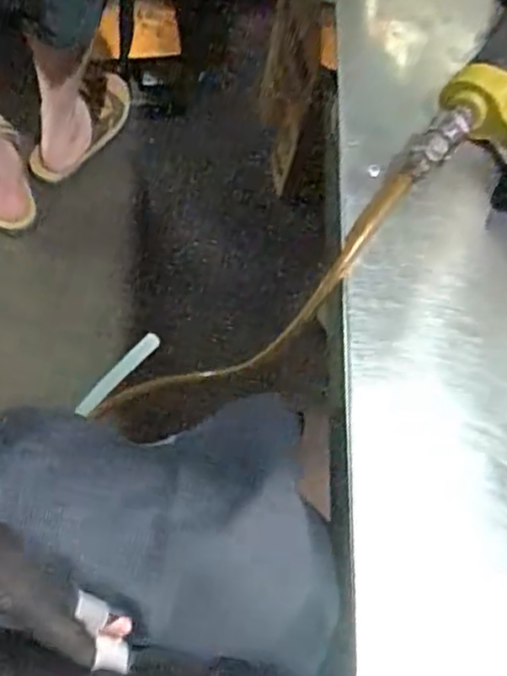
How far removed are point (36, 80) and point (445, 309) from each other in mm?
905

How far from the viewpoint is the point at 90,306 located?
141.4 centimetres

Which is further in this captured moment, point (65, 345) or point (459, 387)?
point (65, 345)

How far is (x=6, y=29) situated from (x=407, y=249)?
85.9 centimetres

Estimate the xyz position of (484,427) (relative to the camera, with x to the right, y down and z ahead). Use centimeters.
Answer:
(13.4, 5.9, 42.3)

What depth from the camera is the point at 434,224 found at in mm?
485

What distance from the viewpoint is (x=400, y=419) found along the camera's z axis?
0.42m

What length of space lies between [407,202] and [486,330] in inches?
3.84

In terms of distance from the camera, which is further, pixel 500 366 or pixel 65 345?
pixel 65 345

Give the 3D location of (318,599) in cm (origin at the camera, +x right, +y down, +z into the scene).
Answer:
(3.9, 15.9, 39.0)

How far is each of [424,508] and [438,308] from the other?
0.13 m

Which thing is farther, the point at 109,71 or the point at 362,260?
the point at 109,71

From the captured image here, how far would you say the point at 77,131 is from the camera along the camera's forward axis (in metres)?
1.26

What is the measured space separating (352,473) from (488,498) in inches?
3.03

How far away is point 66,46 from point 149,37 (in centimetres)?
25.5

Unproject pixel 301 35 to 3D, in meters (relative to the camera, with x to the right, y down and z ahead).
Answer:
(0.065, -0.493, 1.312)

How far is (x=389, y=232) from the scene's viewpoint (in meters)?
0.48

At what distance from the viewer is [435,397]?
0.43 meters

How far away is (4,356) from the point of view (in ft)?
4.52

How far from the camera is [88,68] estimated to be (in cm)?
134.8

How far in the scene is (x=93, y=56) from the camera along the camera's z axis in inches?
52.68
